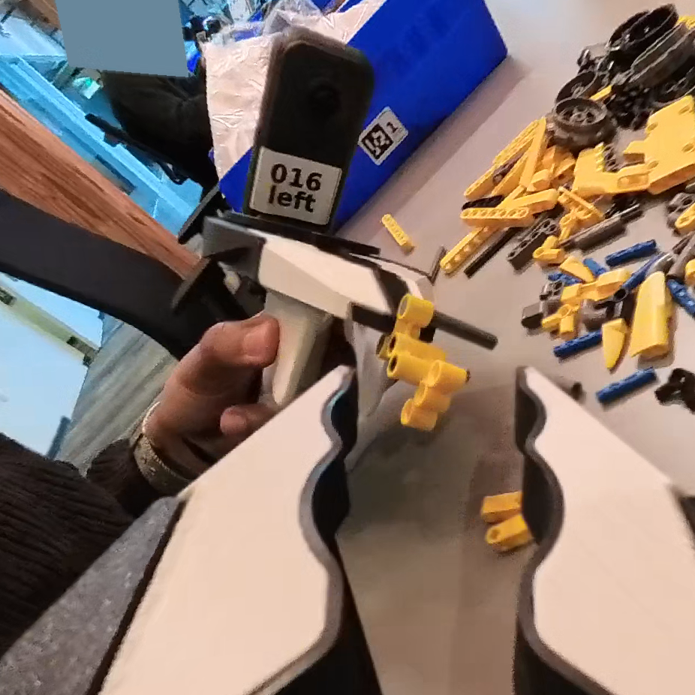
point (636, 49) z distance from camera = 345 millimetres.
point (688, 406) z distance from camera = 195 millimetres.
point (58, 208) z distance from camera = 1957 millimetres.
point (675, 448) z distance from camera = 190 millimetres.
point (242, 469) z distance from camera = 103 millimetres.
point (251, 671) z distance from camera = 66 millimetres.
point (325, 600) range from camera = 74 millimetres.
point (242, 469) to point (675, 448) straight line = 157 millimetres.
